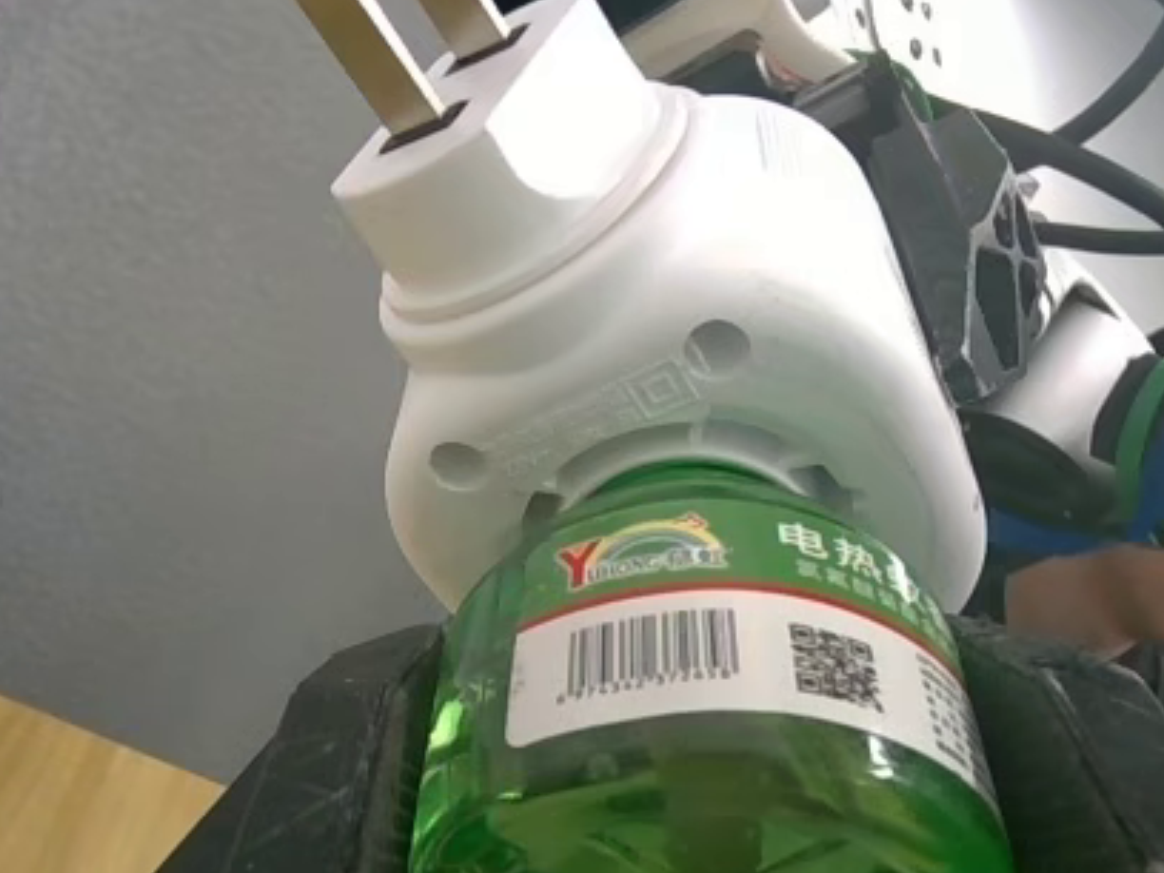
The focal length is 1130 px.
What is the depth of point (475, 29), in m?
0.099
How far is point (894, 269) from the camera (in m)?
0.111
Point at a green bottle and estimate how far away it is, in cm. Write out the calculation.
Location: (706, 837)
Endpoints: (426, 767), (982, 767)
Apparent size = 982 − 426 = 556 px
Real size ≈ 3.6 cm
Distance from the camera = focal length × real size / apparent size = 1130 × 3.6 / 556 = 7.3 cm
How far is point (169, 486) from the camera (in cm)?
68.7
